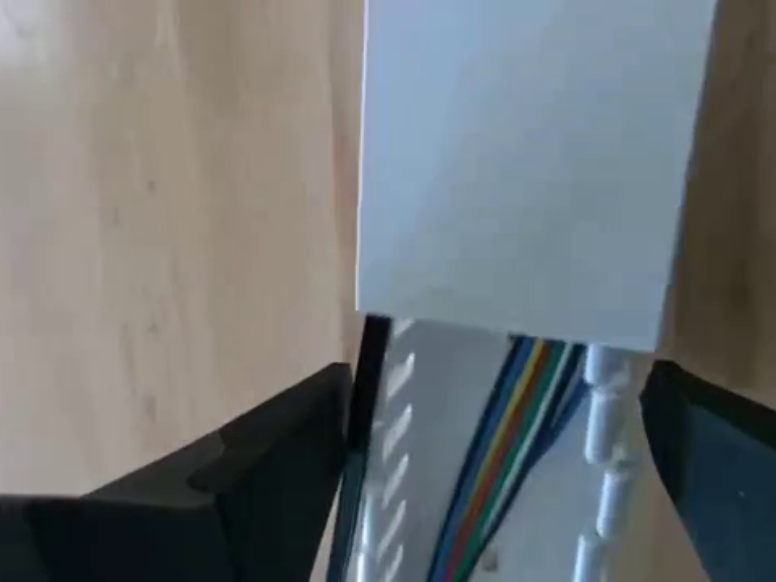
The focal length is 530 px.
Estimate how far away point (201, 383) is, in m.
0.16
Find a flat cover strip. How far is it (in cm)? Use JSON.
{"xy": [522, 162], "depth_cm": 7.9}
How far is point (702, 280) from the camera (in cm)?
12.5
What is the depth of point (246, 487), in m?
0.06
